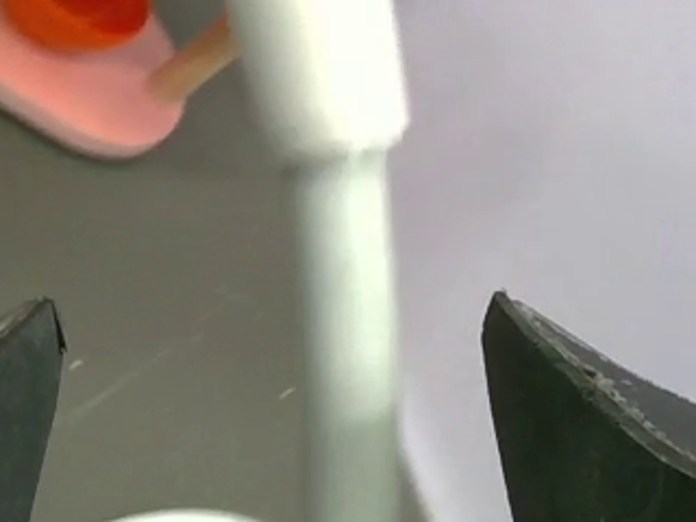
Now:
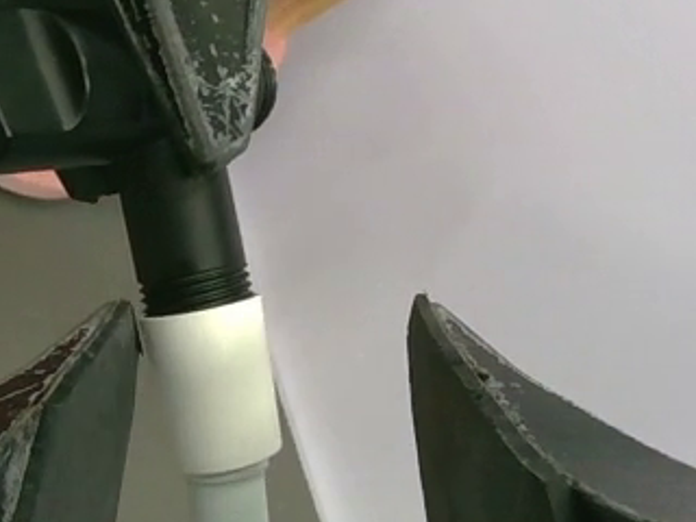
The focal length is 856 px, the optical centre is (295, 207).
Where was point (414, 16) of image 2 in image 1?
out of view
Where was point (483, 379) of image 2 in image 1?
on the gripper
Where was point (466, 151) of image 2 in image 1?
[539, 90]
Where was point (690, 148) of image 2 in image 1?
out of view
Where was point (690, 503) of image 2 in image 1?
on the gripper
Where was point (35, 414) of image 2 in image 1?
on the gripper
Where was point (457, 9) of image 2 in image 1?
out of view
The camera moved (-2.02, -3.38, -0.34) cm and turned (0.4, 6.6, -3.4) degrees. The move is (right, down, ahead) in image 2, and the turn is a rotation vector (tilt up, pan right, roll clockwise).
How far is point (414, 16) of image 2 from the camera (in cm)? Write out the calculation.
Match in image 1: out of view, so can't triangulate
Depth ≈ 75.4 cm
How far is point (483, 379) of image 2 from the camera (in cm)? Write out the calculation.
Match in image 1: it moves with the camera, so can't triangulate
Depth ≈ 10.5 cm
